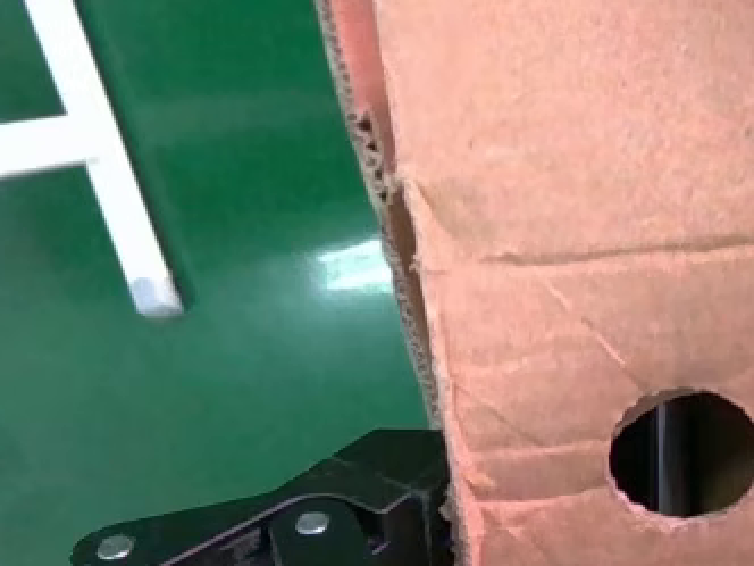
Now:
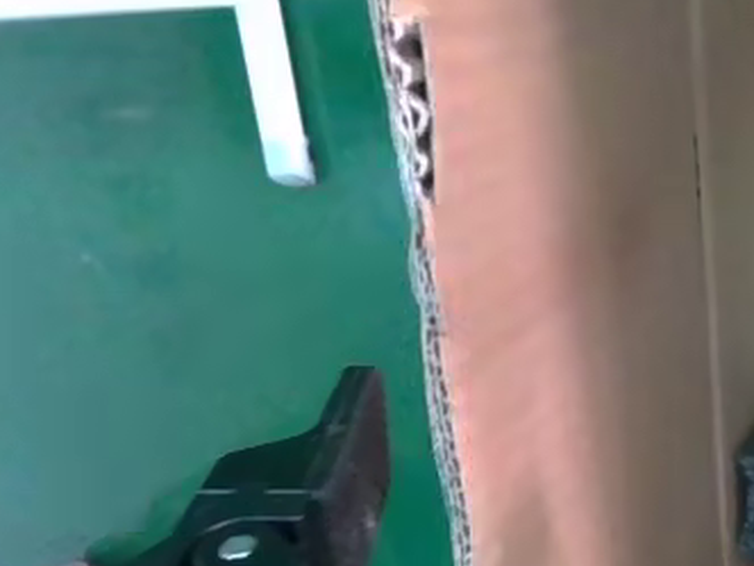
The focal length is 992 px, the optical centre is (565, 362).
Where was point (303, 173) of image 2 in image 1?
[171, 304]
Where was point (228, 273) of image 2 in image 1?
[104, 411]
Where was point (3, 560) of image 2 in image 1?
out of view
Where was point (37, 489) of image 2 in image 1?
out of view
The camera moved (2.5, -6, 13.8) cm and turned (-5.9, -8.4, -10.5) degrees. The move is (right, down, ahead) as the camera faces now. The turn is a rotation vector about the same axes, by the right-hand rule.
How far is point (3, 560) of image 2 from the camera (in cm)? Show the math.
Match in image 1: out of view, so can't triangulate
Depth ≈ 205.4 cm
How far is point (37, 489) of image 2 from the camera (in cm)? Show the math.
Match in image 1: out of view, so can't triangulate
Depth ≈ 187.9 cm
